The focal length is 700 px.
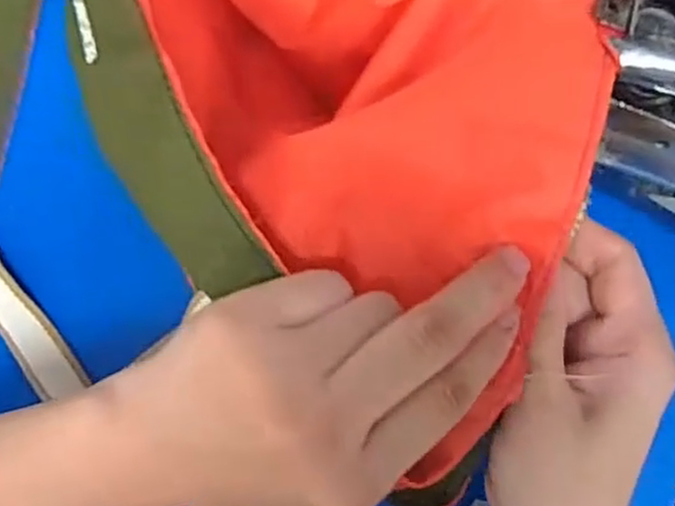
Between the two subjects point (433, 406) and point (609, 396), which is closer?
point (433, 406)

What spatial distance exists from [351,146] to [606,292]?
10.7 centimetres

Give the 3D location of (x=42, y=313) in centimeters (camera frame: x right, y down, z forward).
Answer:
(-16.4, 3.7, 41.2)

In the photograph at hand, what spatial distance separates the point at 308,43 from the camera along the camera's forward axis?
0.320 metres

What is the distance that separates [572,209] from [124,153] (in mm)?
168

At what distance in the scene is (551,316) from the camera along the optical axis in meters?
0.242

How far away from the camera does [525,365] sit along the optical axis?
0.235m

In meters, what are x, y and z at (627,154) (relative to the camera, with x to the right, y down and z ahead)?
(0.121, -0.040, 0.287)

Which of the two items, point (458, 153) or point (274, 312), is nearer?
point (274, 312)

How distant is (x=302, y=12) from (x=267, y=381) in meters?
0.178

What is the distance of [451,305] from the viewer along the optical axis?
21.7 cm

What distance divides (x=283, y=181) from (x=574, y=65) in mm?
112

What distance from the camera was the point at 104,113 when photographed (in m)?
0.286

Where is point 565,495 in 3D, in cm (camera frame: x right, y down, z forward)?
(8.1, 8.6, 23.1)

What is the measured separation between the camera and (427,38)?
0.270m

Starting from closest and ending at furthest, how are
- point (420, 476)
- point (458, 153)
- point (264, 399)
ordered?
point (264, 399) → point (420, 476) → point (458, 153)

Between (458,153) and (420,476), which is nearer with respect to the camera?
(420,476)

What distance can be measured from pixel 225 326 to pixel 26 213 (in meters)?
0.261

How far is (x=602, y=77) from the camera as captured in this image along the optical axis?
0.251 m

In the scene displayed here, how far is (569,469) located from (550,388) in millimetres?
29

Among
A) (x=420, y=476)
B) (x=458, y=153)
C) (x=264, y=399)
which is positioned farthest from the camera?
(x=458, y=153)

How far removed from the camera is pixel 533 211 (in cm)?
24.4

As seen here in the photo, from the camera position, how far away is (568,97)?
24.9 centimetres
